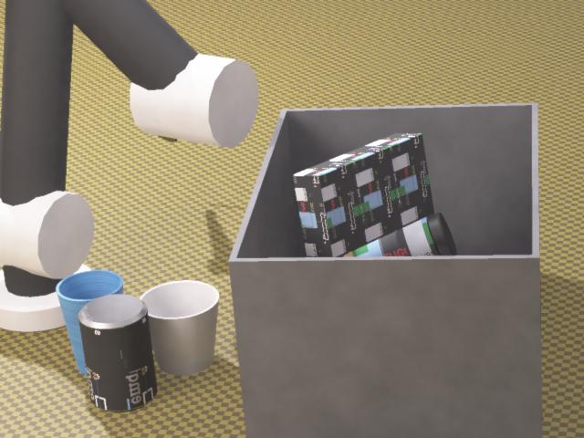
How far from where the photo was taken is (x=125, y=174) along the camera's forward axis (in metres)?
2.44

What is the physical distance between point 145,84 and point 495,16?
111.7 cm

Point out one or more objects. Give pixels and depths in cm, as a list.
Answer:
- box [363,195]: 181.1 cm
- can [118,352]: 180.8 cm

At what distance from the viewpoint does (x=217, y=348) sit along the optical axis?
77.03 inches

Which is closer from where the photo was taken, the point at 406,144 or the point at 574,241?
the point at 406,144

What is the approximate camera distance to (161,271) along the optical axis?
2.15 metres

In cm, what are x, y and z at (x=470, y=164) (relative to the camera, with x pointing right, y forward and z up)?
(21.0, 201.1, 6.4)

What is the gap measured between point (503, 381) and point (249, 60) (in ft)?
4.14

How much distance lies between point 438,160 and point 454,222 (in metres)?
0.08

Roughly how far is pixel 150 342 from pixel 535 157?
46.0cm

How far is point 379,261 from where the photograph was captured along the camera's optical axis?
5.378 ft

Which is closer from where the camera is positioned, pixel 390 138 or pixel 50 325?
pixel 390 138

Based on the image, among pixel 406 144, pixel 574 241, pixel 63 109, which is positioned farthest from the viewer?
pixel 574 241

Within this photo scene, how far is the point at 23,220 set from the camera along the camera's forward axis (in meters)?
1.98

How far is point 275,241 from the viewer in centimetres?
190.9

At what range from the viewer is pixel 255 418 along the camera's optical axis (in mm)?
1734

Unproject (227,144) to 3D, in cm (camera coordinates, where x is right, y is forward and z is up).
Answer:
(-7.5, 197.9, 8.6)

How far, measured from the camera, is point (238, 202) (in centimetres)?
232.1
